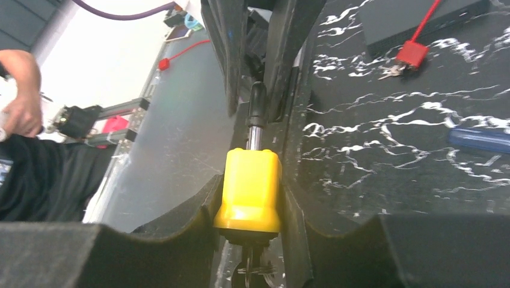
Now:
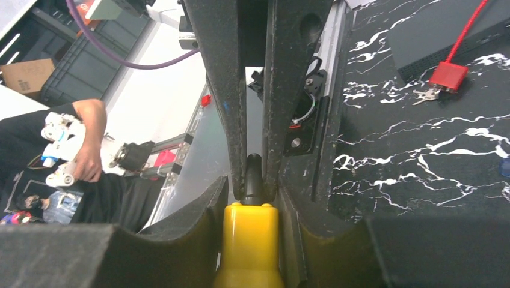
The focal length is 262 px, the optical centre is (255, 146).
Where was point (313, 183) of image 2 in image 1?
[283, 149]
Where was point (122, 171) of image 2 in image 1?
[63, 137]
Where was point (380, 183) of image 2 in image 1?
[347, 149]
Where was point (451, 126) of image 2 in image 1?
[410, 99]
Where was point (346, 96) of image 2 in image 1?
[316, 68]
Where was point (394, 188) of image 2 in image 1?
[359, 153]
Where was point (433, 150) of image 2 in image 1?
[395, 121]
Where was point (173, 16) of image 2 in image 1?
out of view
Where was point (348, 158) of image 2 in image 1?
[318, 126]
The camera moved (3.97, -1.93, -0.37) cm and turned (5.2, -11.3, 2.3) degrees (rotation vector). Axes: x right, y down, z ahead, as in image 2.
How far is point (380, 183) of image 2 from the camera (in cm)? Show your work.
Match in image 1: (347, 149)
Lens distortion: small
Corrected for the turn = (347, 149) rotated by (-5.2, 11.3, -2.3) degrees = (411, 169)
Disparity in x = 411 - 380 = 31 px
Pixels from centre = 411 - 255 = 156 px
Depth = (focal length * move right - pixels from centre * move ahead) / disparity = (262 * 3.97 - 156 * (-0.37)) / 31 = (1040.14 - (-57.72)) / 31 = 1097.86 / 31 = 35.4 cm
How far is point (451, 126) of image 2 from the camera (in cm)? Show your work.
Match in image 1: (410, 99)
Lens distortion: small
Corrected for the turn = (410, 99) rotated by (-5.2, 11.3, -2.3) degrees = (485, 110)
Disparity in x = 485 - 451 = 34 px
Pixels from centre = 485 - 255 = 230 px
Depth = (focal length * move right - pixels from centre * move ahead) / disparity = (262 * 3.97 - 230 * (-0.37)) / 34 = (1040.14 - (-85.1)) / 34 = 1125.24 / 34 = 33.1 cm
